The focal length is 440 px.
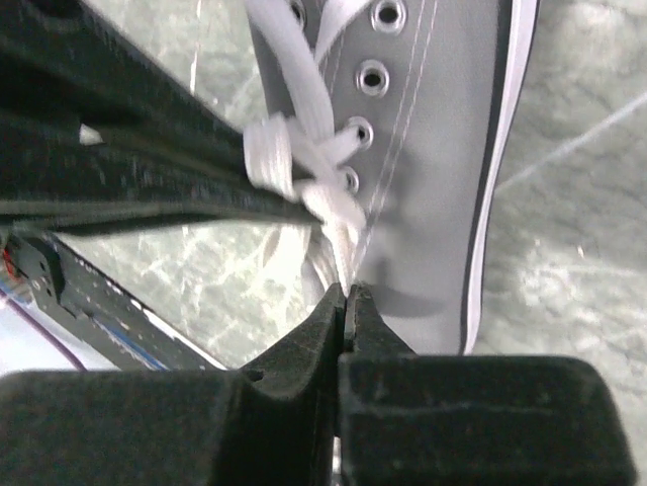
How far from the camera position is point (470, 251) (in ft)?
0.469

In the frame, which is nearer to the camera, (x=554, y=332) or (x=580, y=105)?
(x=580, y=105)

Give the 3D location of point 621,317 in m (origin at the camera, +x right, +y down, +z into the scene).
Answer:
(0.113, 0.028, 0.155)

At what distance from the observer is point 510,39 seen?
11.2cm

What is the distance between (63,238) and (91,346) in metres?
0.131

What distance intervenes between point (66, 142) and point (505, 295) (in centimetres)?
16.1

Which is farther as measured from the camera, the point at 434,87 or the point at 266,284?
the point at 266,284

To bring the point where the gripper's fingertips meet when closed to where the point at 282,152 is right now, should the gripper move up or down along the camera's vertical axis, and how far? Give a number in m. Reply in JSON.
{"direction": "up", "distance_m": 0.040}

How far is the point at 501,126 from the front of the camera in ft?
0.420

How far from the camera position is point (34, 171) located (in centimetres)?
8.2

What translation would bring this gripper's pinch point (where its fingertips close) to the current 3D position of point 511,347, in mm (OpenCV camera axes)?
(75, 29, 41)

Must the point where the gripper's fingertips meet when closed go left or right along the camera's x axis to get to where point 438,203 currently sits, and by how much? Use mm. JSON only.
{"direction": "right", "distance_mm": 26}

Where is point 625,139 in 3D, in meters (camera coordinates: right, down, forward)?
(0.095, -0.033, 0.128)

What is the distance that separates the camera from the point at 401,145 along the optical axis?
0.125 m

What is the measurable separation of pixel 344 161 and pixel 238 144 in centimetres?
3.5

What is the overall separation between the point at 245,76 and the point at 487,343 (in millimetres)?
163

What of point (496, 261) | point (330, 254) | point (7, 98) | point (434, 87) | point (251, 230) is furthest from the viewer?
point (251, 230)

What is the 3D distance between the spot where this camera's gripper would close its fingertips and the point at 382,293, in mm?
12

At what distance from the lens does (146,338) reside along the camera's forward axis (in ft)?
1.279

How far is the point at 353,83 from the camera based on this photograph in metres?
0.120

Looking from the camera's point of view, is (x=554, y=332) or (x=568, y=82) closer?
(x=568, y=82)

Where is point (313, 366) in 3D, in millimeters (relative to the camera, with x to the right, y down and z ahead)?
(-1, 22, 78)

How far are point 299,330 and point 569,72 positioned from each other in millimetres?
113

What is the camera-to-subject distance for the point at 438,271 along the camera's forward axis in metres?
0.147

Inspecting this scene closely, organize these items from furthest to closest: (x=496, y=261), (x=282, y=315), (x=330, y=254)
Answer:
(x=282, y=315)
(x=496, y=261)
(x=330, y=254)

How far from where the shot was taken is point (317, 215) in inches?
4.99
